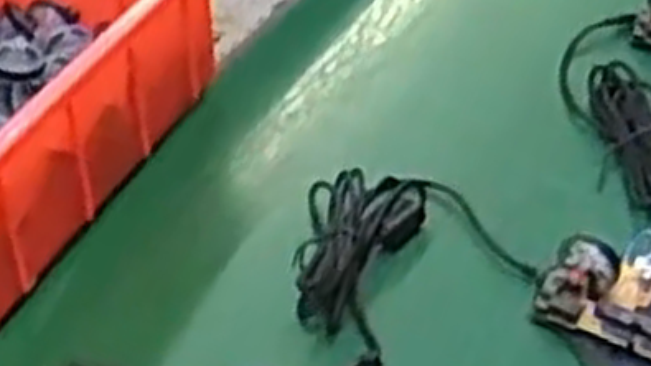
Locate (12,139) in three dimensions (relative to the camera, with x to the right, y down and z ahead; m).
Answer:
(-0.132, -0.018, 0.537)

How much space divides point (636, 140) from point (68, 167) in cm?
26.7

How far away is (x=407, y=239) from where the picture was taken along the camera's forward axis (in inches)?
23.34

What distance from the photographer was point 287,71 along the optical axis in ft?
2.449

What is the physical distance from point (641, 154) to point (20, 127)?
0.942 feet

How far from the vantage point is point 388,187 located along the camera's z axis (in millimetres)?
613

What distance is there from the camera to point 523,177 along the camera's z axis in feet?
2.189

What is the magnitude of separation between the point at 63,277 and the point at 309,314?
4.79 inches

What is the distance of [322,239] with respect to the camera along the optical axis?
570mm

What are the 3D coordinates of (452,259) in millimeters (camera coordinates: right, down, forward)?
(58, 35, 592)

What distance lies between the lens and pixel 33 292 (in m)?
0.588

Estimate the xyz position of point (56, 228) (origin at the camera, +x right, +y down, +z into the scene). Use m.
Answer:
(-0.121, 0.020, 0.573)

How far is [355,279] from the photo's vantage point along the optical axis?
1.822ft

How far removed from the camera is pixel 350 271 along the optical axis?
0.547 metres

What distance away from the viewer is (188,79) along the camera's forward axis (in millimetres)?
663
